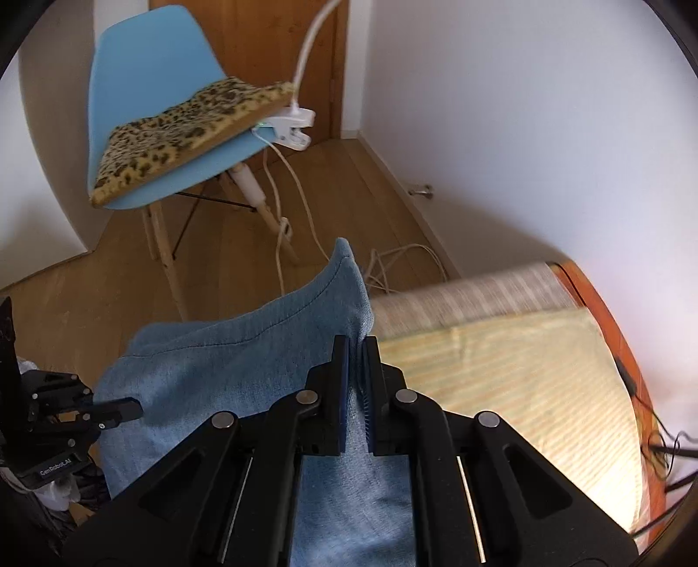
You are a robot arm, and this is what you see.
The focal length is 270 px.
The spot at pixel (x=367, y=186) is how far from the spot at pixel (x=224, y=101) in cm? About 69 cm
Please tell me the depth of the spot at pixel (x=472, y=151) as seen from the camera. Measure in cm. About 57 cm
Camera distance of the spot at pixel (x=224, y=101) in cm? About 43 cm
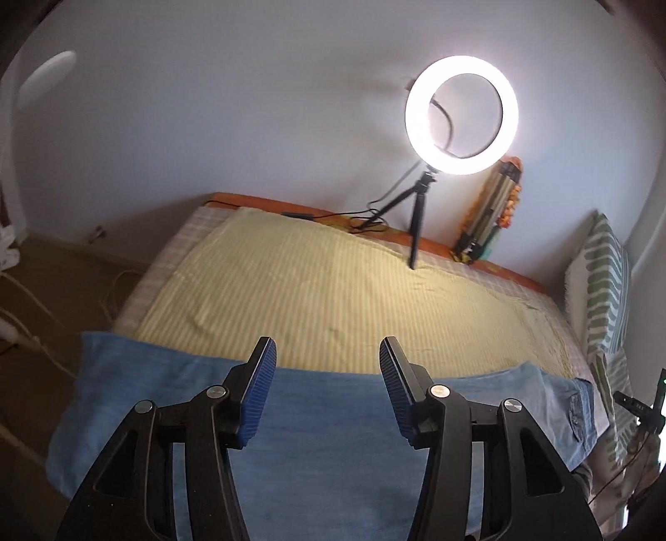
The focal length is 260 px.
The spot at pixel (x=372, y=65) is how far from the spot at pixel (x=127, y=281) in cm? About 95 cm
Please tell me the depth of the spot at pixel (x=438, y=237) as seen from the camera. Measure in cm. About 67 cm
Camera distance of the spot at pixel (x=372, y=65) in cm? About 39 cm
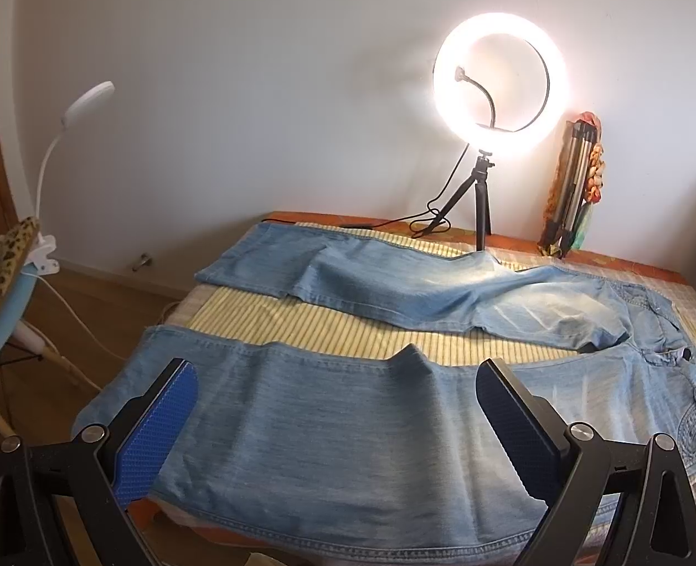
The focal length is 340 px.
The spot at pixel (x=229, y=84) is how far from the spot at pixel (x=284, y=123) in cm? About 17 cm
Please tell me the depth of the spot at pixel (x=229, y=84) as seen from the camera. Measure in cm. About 65 cm
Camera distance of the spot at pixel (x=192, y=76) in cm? About 65 cm
